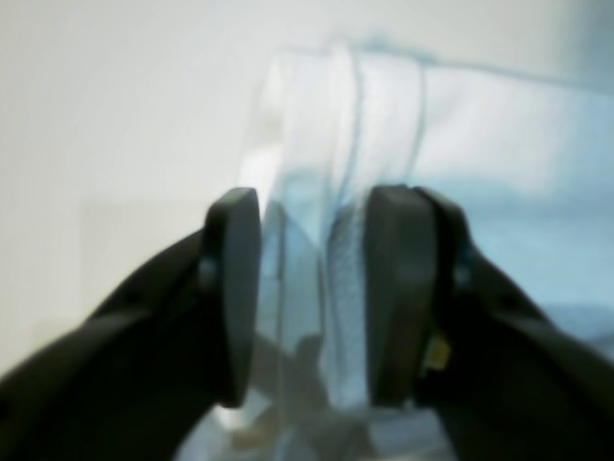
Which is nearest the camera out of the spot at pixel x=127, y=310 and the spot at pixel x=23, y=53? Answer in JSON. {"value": "spot at pixel x=127, y=310"}
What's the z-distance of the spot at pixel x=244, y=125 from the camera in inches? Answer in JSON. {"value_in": 5.1}
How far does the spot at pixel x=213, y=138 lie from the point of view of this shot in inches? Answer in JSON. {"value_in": 5.1}
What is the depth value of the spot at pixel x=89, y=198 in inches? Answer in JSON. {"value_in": 5.5}
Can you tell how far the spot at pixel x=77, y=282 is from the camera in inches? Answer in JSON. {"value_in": 5.5}
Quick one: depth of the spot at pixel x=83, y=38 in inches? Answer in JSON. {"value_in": 5.5}
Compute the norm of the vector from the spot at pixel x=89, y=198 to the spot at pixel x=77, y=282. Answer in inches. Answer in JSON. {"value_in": 0.9}
